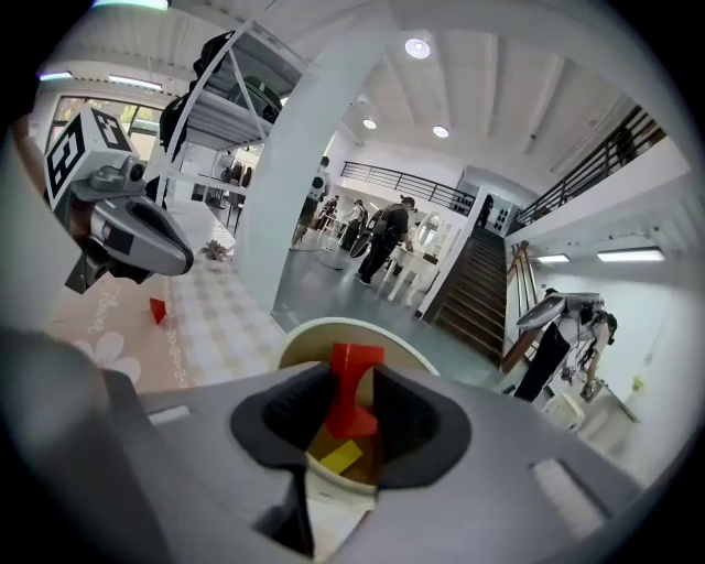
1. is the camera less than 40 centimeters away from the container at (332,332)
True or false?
True
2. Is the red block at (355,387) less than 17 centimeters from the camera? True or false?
True
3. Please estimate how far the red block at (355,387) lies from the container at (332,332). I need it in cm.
9.2
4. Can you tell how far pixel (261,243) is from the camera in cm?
81.0
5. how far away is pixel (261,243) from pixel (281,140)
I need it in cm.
53.6
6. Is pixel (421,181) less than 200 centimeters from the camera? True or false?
False
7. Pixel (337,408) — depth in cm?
10.1
